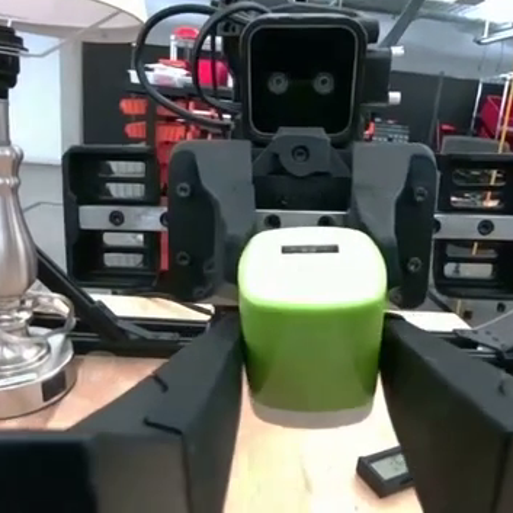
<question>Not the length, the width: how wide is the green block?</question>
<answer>2.7 cm</answer>
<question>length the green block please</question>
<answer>3.8 cm</answer>
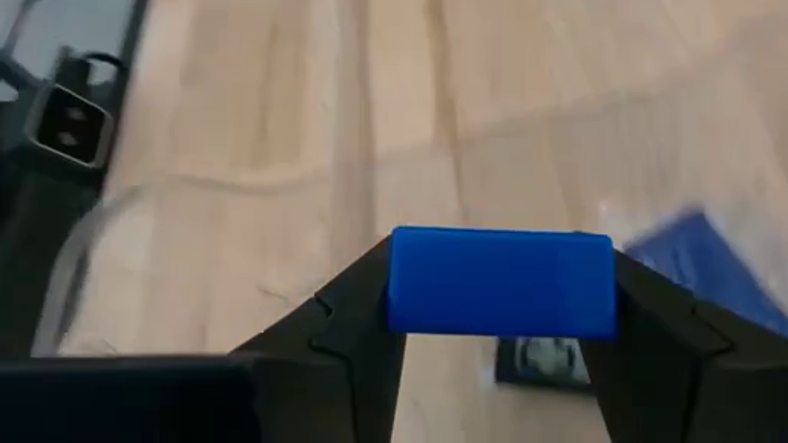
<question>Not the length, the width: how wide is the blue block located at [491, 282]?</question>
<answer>1.6 cm</answer>
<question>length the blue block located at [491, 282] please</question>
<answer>3.3 cm</answer>
